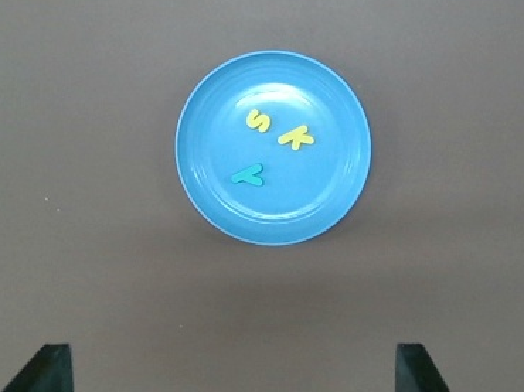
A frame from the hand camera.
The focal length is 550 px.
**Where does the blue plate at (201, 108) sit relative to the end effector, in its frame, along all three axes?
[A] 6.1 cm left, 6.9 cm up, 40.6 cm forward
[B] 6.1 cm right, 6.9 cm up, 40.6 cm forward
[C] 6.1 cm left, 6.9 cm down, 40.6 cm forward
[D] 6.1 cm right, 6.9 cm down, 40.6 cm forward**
A

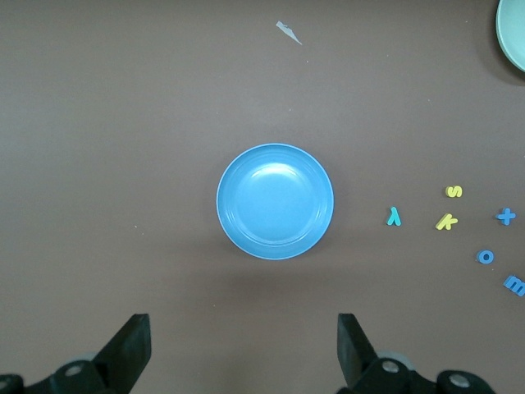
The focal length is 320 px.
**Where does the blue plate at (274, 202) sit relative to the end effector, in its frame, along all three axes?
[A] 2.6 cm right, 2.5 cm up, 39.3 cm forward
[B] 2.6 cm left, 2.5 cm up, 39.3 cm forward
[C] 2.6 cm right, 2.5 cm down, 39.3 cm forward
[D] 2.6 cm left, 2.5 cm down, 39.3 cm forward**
A

